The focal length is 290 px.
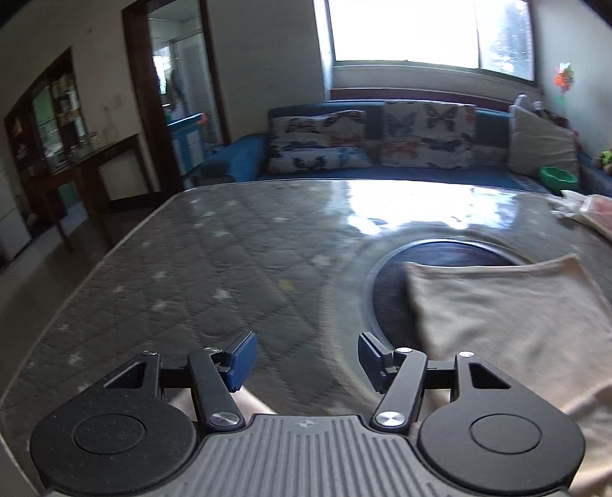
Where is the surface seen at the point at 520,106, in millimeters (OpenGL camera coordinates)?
(1511, 1149, -1335)

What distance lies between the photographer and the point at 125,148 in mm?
2017

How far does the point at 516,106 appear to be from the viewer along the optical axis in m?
1.311

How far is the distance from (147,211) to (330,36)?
2399 mm

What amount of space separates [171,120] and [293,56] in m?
2.282

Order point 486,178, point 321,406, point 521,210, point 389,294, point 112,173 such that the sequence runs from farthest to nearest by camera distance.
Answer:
point 112,173 > point 486,178 > point 521,210 > point 389,294 > point 321,406

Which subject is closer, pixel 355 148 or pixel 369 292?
pixel 369 292

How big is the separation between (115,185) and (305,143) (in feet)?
6.926

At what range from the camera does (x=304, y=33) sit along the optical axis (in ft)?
4.721

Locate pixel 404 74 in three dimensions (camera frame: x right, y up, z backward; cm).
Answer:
(83.4, 167.1, -191.9)

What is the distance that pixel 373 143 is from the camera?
5.468ft

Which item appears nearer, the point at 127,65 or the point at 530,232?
the point at 530,232

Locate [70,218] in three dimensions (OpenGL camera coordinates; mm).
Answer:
(-3189, 682, -2790)

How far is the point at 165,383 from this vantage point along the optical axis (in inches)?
3.39

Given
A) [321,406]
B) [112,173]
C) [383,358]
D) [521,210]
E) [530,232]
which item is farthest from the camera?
[112,173]

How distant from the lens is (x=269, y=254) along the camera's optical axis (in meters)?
0.389

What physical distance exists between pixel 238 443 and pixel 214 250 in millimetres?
388

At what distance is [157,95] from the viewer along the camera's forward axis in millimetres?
2000

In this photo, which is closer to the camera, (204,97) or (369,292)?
(369,292)

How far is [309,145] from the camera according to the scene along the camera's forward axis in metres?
1.644

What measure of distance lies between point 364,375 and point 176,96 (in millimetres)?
4190

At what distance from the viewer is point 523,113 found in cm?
127.7

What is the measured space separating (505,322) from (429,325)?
0.092m
